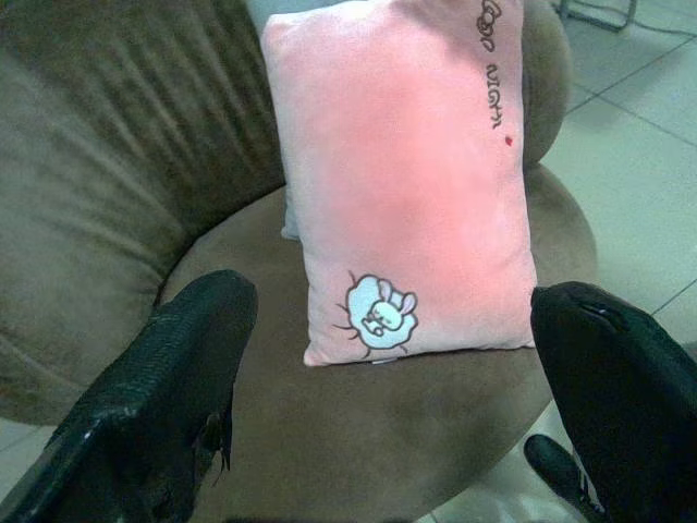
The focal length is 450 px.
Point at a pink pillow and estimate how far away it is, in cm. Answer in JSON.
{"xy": [398, 102], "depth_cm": 41.6}
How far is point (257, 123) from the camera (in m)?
0.65
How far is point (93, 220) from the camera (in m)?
0.54
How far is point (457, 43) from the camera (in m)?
0.41
